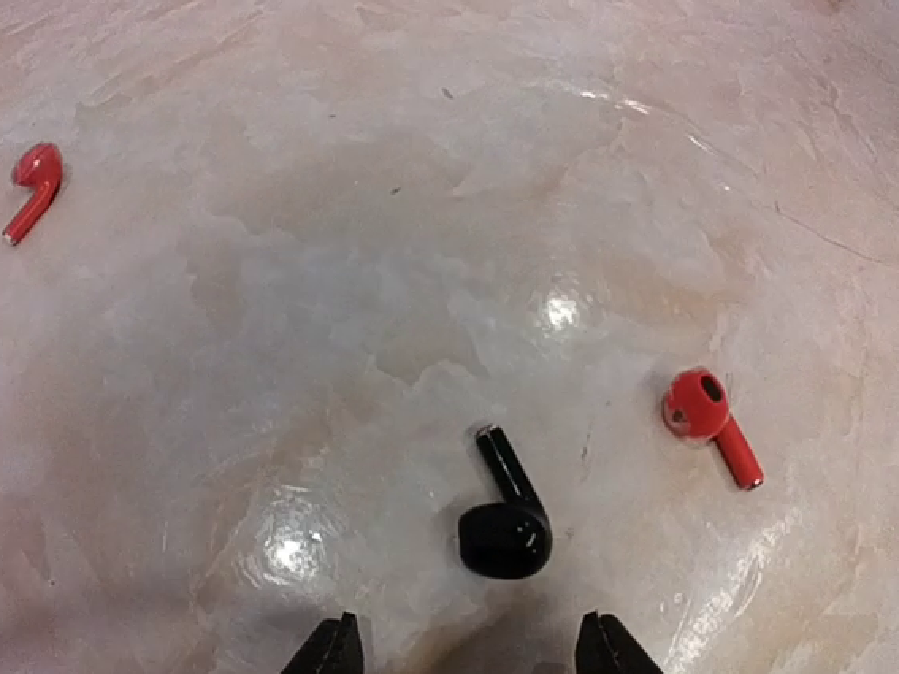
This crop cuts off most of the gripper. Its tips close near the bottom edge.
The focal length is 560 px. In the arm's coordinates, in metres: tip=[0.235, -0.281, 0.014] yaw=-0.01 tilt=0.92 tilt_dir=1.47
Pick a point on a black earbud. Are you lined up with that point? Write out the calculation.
Black earbud: pixel (503, 535)
Where the gripper would land, going straight down: (464, 641)
Offset right in the image ~ 0.007 m
Offset up in the image ~ 0.020 m
Image right, in the arm's axes = (cos(yaw), sin(yaw)) = (cos(-0.01), sin(-0.01)) = (1.000, -0.010)
Image up, in the arm's axes = (-sin(yaw), cos(yaw)) = (0.010, 1.000)
Move = offset right * image right + offset up * image up = 0.007 * (1.000, -0.010) + 0.020 * (0.010, 1.000) = (0.007, 0.020) m
New position = tip + move = (0.235, -0.281) + (0.007, 0.020) = (0.242, -0.261) m
Length of the move = sqrt(0.007**2 + 0.020**2) = 0.021 m
Lined up (within 0.02 m)? 0.021 >= 0.02, so no
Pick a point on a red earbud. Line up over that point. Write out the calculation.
Red earbud: pixel (38, 170)
Where the gripper would land, going straight down: (464, 641)
Offset right in the image ~ -0.125 m
Offset up in the image ~ 0.113 m
Image right, in the arm's axes = (cos(yaw), sin(yaw)) = (cos(-0.01), sin(-0.01)) = (1.000, -0.010)
Image up, in the arm's axes = (-sin(yaw), cos(yaw)) = (0.010, 1.000)
Move = offset right * image right + offset up * image up = -0.125 * (1.000, -0.010) + 0.113 * (0.010, 1.000) = (-0.124, 0.114) m
New position = tip + move = (0.235, -0.281) + (-0.124, 0.114) = (0.111, -0.167) m
Length of the move = sqrt((-0.124)**2 + 0.114**2) = 0.168 m
Lined up before the move (within 0.02 m)? 0.168 >= 0.02, so no
